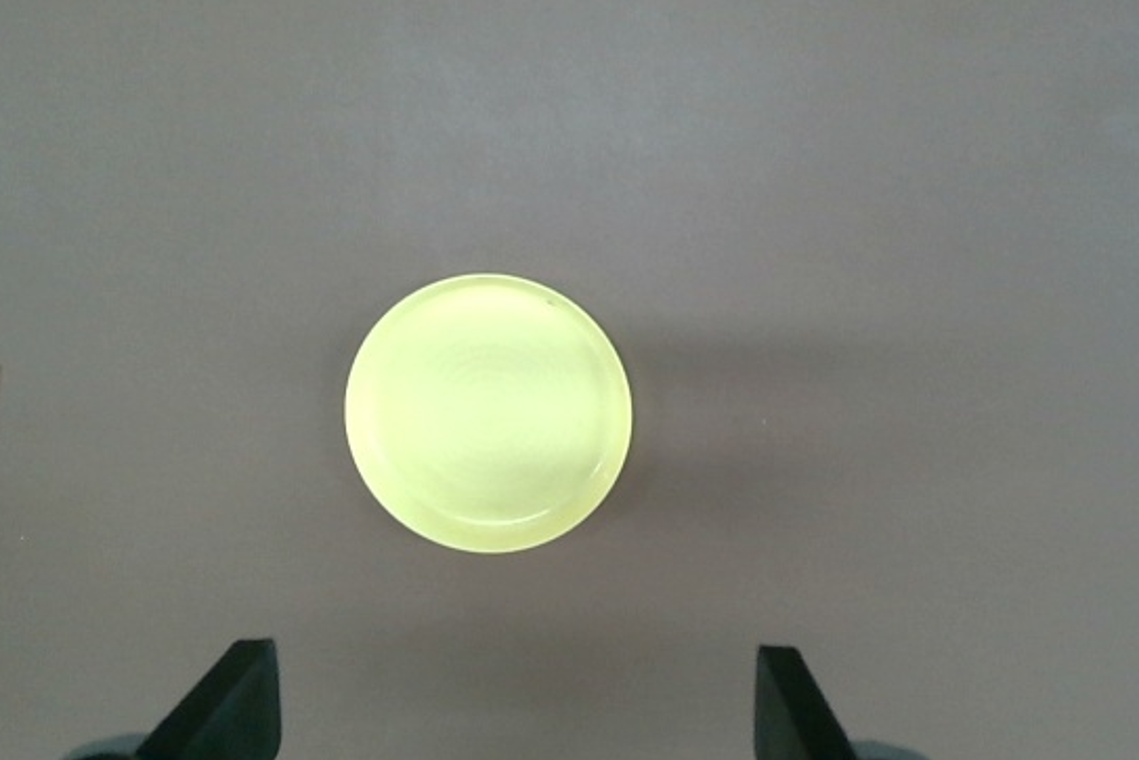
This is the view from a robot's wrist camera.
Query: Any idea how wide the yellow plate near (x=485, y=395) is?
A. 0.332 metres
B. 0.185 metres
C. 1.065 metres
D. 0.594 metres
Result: B
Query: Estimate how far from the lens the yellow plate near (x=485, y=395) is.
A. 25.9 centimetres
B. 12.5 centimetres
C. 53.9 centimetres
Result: C
